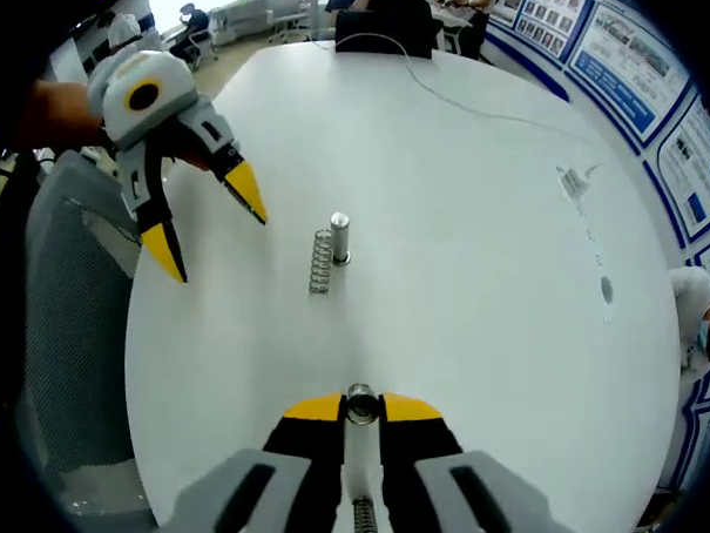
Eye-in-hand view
sensor-to-pixel 223,348 distance: 6.8 in
measured distance pixel 223,348 to pixel 508,379: 9.7 in
closer one (pixel 566,193, pixel 454,103): pixel 566,193
